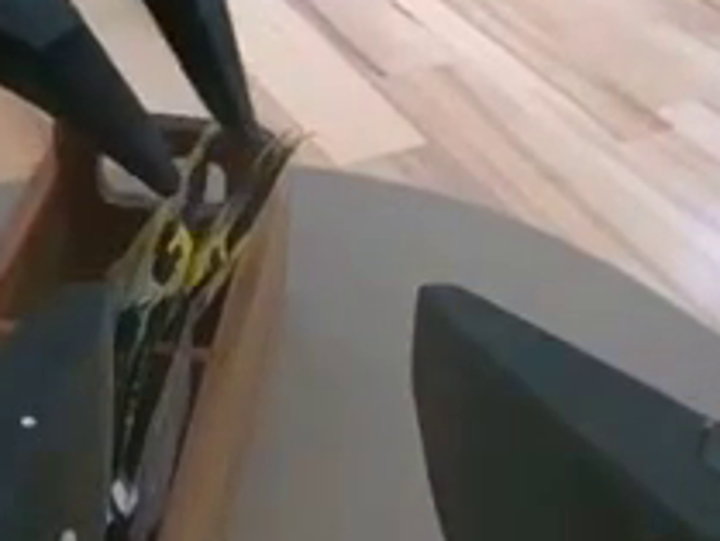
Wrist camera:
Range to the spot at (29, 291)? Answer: roughly 32.6 cm
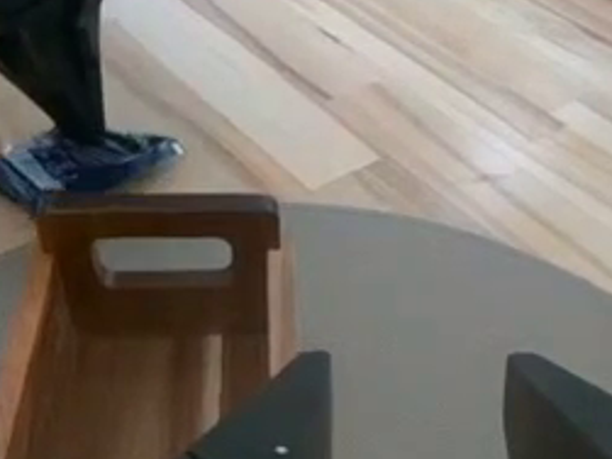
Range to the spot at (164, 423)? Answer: roughly 24.2 cm
